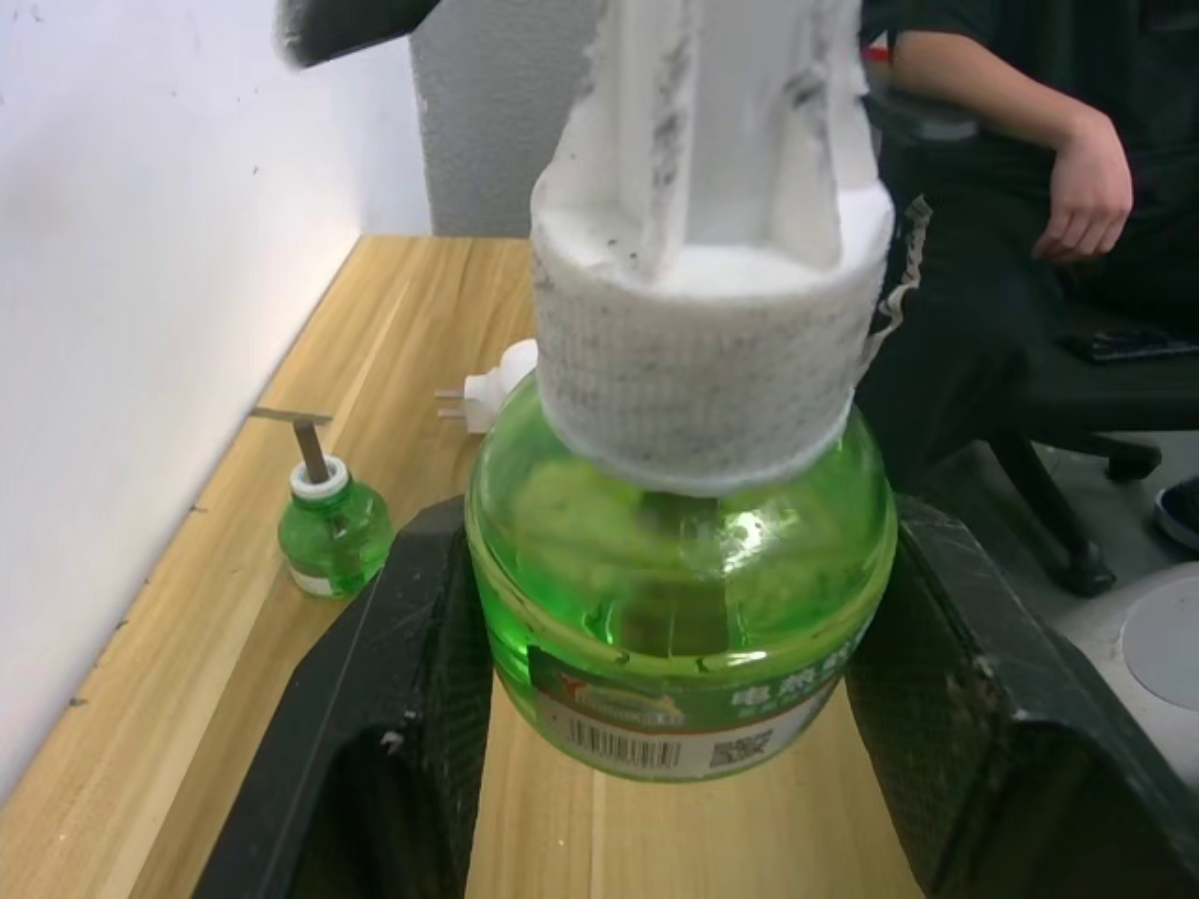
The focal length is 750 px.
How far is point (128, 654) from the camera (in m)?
0.279
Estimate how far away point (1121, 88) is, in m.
0.855
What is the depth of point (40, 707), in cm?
25.6
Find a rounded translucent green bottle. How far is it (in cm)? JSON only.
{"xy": [701, 669], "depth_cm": 6.2}
